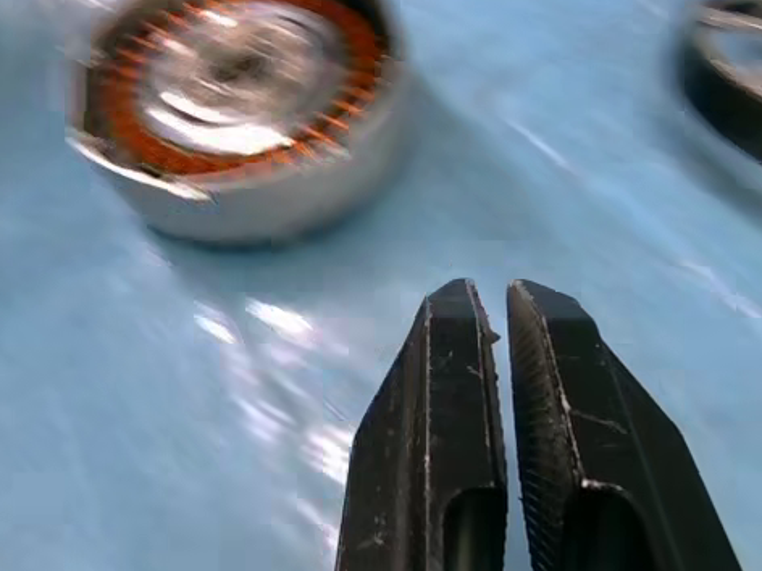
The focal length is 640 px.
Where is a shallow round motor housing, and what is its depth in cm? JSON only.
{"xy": [241, 112], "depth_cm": 16.6}
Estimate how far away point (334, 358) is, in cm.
15.1
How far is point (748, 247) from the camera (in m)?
0.166
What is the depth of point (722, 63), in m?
0.166
